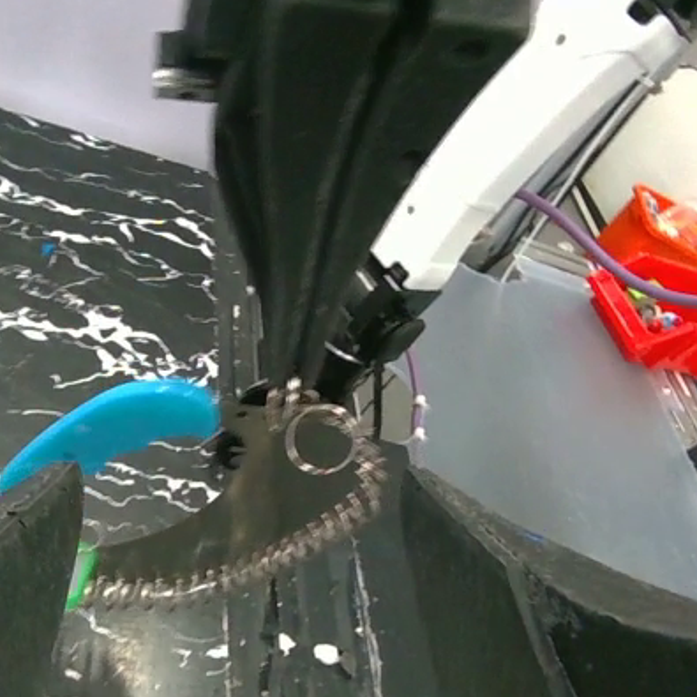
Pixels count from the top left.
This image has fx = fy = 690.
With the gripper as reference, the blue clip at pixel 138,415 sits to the left.
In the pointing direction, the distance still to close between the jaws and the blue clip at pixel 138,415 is 5.5 cm.
